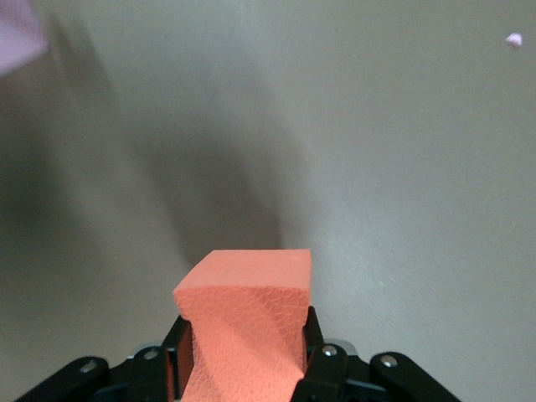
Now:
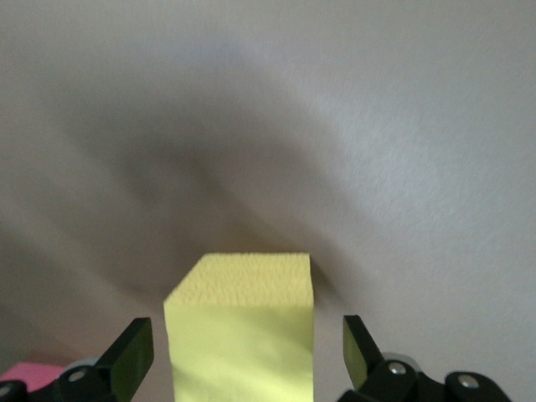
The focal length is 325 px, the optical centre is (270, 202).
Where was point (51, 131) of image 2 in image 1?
[155, 332]
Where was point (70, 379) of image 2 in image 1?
on the gripper
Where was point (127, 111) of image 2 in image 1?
hidden
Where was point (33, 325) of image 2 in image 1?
out of view
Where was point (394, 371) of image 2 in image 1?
on the gripper
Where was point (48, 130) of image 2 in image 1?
[153, 331]
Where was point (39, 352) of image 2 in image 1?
out of view
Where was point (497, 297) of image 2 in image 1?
out of view
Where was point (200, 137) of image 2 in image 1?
hidden
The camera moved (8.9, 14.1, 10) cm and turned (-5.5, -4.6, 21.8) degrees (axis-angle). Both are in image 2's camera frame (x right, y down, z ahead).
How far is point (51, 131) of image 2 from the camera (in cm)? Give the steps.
Match in image 1: (155, 332)
Lens distortion: small
With the camera's turn undone = (155, 332) rotated by (5.5, 4.6, -21.8) degrees = (234, 322)
Parallax in y = 322 − 131 = 191 px
Pixels from centre = 322 − 202 = 120 px
Depth = (focal length × move down − pixels from centre × move ahead) / parallax = (325 × 14.1 − 120 × 10) / 191 = (4582.5 − 1200) / 191 = 3382.5 / 191 = 17.7 cm
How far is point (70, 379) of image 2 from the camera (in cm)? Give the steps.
Match in image 1: it moves with the camera, so can't triangulate
Depth by eye ≈ 10.0 cm
